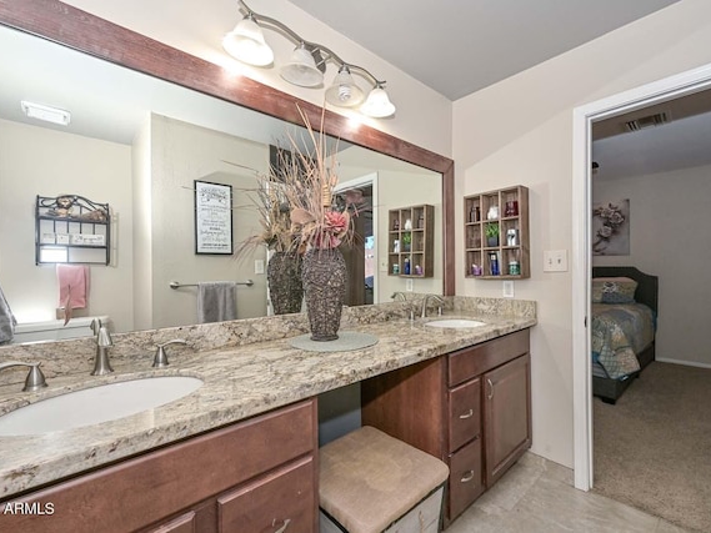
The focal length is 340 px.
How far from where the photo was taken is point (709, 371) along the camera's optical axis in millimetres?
3667

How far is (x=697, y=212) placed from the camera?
12.7ft

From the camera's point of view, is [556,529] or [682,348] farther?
[682,348]

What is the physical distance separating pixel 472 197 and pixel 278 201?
1366 mm

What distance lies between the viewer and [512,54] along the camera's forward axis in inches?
74.5

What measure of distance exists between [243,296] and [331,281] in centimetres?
39

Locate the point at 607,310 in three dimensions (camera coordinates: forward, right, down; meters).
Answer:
(3.45, 2.64, 0.46)

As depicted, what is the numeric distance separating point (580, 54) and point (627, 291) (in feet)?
11.1

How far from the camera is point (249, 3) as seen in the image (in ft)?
4.64

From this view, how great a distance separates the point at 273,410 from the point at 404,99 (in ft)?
6.31

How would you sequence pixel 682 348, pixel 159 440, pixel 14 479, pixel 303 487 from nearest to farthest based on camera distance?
pixel 14 479
pixel 159 440
pixel 303 487
pixel 682 348

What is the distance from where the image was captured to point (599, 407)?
2.71m

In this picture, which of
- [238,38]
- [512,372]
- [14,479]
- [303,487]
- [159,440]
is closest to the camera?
[14,479]

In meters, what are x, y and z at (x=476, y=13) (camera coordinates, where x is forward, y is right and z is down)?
(1.58, 0.58, -1.20)

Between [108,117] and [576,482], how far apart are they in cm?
264

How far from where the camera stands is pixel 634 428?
233 centimetres

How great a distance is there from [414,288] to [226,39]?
5.23 ft

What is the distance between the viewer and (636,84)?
63.6 inches

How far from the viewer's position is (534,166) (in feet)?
6.55

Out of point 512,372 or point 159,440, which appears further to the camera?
point 512,372

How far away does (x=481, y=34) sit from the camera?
1729 millimetres

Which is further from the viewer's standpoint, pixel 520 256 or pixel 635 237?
pixel 635 237

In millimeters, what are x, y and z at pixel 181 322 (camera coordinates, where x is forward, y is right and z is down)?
(1264, -643, 209)
